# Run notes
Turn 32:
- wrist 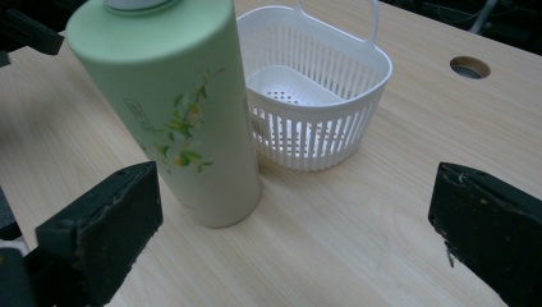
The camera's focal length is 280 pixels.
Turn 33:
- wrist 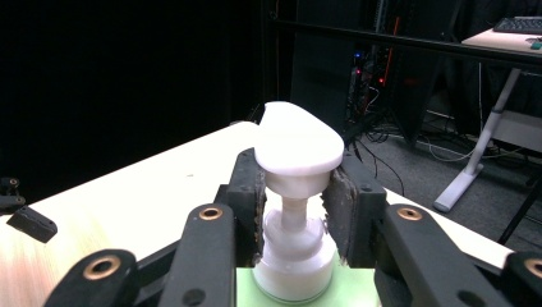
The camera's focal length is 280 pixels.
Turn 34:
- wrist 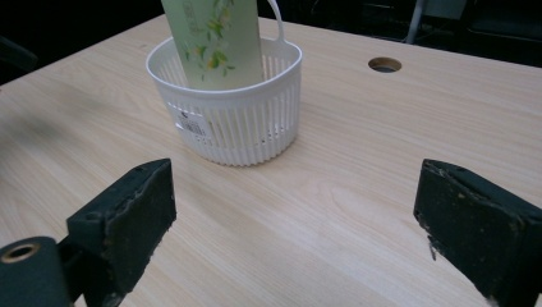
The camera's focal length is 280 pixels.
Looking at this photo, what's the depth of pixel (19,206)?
0.291 m
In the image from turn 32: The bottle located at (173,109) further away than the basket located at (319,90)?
no
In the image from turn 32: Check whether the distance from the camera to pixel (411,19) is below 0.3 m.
no
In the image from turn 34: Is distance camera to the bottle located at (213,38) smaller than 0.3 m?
yes
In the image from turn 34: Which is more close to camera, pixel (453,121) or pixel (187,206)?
pixel (187,206)
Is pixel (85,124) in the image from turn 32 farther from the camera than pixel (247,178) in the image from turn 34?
yes
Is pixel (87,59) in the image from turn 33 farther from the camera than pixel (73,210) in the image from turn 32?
yes
